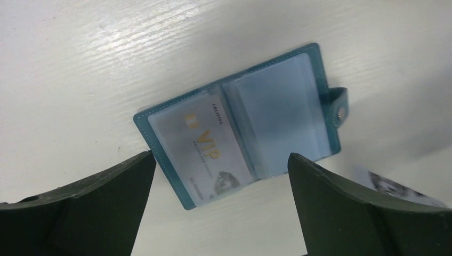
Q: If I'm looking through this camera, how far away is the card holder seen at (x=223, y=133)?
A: 19.3 cm.
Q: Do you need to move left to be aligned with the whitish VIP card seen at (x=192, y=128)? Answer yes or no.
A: Yes.
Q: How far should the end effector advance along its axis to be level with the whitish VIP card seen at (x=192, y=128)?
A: 3.9 cm.
